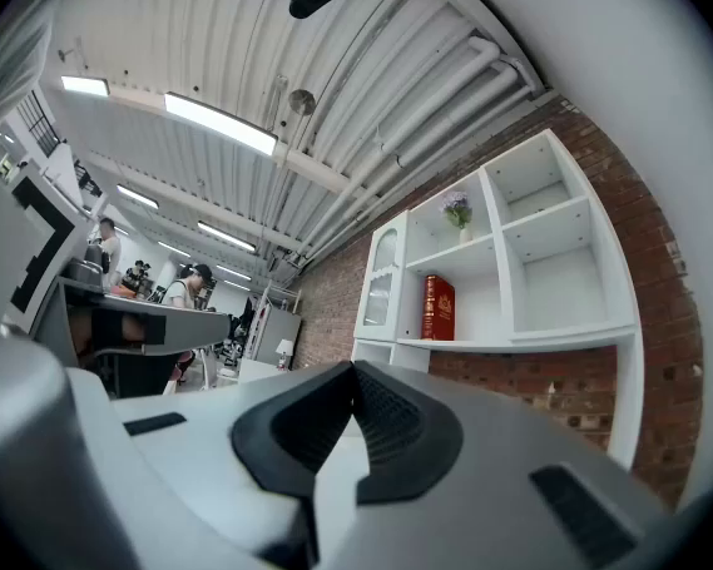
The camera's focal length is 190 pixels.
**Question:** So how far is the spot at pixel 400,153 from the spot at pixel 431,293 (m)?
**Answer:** Approx. 1.17 meters.

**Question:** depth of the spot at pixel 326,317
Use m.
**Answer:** Approx. 2.20 meters.

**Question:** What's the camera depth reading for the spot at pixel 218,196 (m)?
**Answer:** Approx. 2.61 meters.

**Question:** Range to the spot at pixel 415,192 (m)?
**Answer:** Approx. 1.47 meters.

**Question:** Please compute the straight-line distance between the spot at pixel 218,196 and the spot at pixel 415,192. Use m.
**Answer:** Approx. 3.20 meters.

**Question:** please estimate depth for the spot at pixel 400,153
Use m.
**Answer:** Approx. 1.25 meters.

